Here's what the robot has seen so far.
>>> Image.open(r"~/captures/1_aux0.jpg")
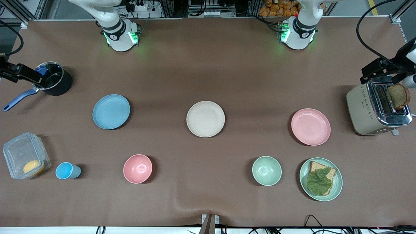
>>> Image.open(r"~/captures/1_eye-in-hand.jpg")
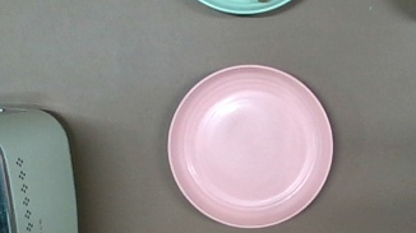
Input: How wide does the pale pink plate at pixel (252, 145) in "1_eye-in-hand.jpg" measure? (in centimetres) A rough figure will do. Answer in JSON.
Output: {"answer_cm": 20}
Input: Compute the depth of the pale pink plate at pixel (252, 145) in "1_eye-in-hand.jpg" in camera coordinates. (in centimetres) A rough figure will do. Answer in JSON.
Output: {"answer_cm": 62}
